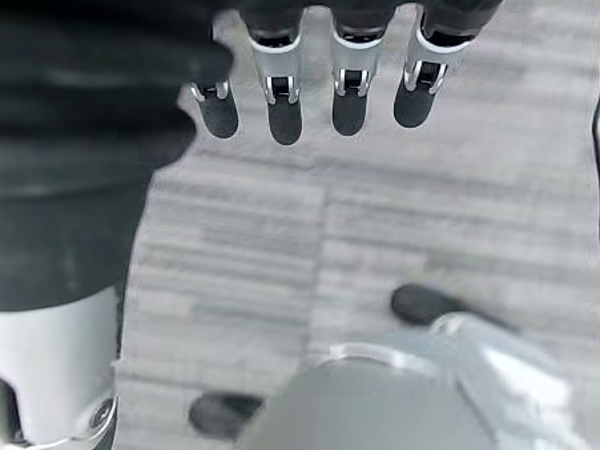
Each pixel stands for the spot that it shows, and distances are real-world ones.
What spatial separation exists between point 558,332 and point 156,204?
53.7 cm

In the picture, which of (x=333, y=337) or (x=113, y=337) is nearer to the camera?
(x=113, y=337)

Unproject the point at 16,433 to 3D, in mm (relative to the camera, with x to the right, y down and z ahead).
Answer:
(-50, 37, 70)

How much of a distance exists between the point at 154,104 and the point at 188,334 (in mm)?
510

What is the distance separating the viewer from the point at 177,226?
21.00 inches

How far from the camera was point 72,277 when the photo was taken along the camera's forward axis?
0.060 metres

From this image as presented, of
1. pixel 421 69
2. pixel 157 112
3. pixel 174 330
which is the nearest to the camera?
pixel 157 112

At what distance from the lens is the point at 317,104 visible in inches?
21.63

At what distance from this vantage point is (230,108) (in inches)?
6.57

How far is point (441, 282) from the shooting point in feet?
1.800

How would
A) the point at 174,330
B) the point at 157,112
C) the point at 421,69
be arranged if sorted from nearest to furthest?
the point at 157,112 < the point at 421,69 < the point at 174,330

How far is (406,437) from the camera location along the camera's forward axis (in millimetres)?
175

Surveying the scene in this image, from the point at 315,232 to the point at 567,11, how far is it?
436mm

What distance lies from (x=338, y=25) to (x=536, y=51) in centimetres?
54.1

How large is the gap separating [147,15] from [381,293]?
0.518 metres

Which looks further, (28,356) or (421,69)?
(421,69)

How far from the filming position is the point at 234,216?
53.8 centimetres

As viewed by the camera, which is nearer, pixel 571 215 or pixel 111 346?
pixel 111 346

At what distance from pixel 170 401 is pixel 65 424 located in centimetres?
50.8

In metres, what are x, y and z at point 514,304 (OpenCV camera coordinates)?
(0.269, 0.100, 0.553)

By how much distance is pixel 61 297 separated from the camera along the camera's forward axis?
0.060 meters

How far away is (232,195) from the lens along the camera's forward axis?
0.539 meters

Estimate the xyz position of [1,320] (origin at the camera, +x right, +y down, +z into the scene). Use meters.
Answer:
(-0.043, 0.014, 0.057)
